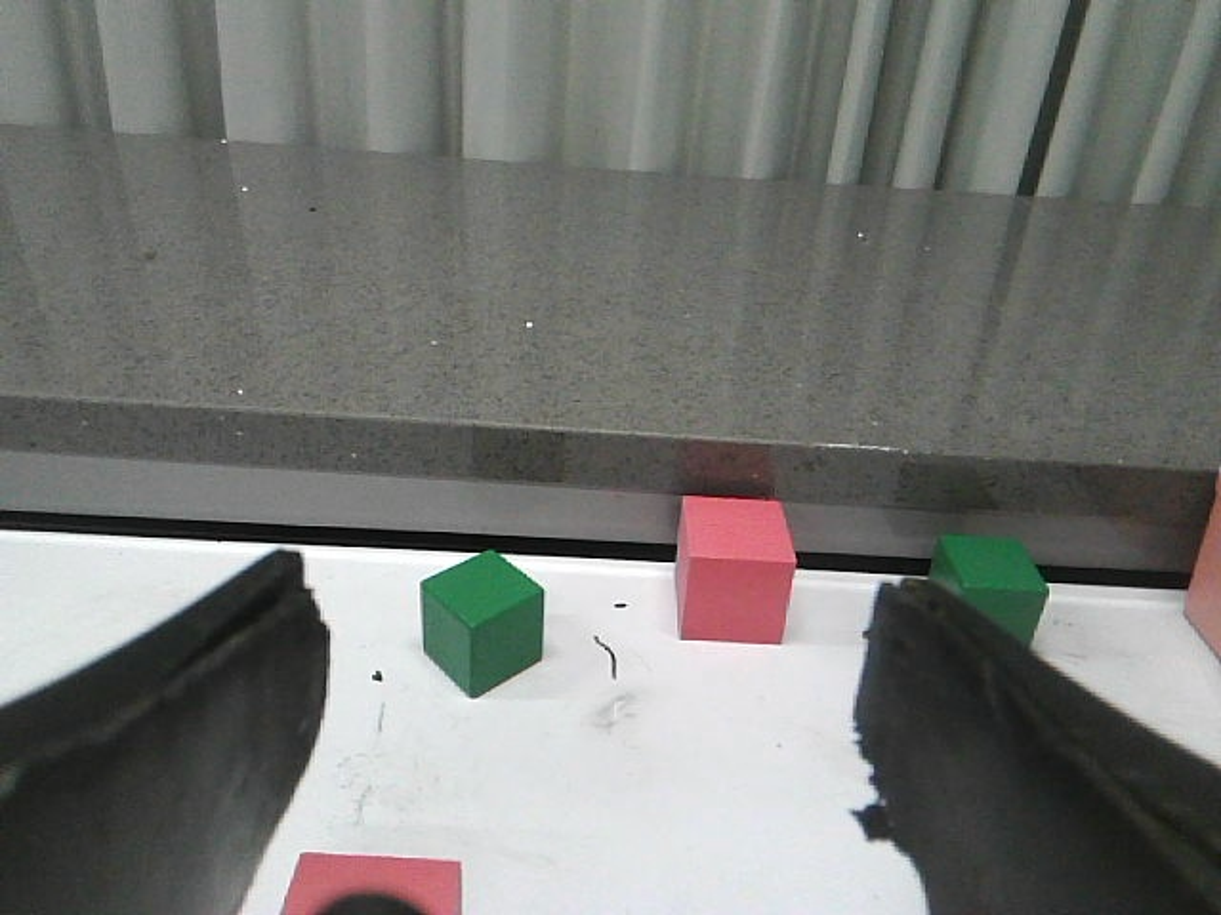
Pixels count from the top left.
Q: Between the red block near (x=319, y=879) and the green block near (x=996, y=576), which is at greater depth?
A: green block
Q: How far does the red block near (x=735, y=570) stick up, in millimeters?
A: 61
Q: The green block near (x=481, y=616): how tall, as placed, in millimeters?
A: 50
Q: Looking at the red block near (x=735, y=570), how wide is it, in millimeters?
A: 64
